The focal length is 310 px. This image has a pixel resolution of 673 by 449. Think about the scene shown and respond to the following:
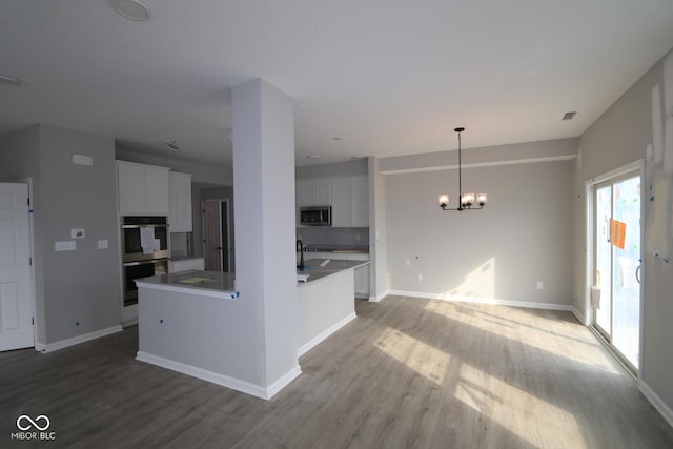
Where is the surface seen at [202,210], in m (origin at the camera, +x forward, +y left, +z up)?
(7.51, 3.22, 0.33)

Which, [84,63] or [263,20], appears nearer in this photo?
[263,20]

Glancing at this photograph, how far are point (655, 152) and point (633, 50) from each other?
79cm

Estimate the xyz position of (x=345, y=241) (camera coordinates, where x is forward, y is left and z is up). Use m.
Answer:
(6.66, -0.19, -0.36)

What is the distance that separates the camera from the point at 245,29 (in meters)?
1.91

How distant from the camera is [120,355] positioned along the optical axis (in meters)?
3.49

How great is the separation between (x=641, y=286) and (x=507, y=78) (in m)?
2.10

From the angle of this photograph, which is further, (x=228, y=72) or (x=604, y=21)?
(x=228, y=72)

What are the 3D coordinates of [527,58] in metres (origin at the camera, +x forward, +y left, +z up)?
(2.31, -1.41, 1.23)

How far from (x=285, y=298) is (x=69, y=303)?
2.98 meters

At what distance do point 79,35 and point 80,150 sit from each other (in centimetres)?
258

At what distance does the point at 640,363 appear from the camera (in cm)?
265

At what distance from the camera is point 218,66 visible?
235 cm

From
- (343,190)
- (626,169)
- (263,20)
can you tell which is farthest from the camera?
(343,190)

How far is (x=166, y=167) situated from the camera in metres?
5.09

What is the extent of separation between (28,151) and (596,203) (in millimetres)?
7034

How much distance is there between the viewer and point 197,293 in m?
2.94

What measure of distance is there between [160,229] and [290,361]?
3.31 meters

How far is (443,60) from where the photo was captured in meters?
2.31

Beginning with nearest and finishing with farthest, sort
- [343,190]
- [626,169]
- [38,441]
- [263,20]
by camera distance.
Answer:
[263,20]
[38,441]
[626,169]
[343,190]

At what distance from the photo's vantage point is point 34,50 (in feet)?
6.82

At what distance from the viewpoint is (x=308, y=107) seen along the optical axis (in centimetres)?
323

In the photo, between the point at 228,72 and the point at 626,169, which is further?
the point at 626,169
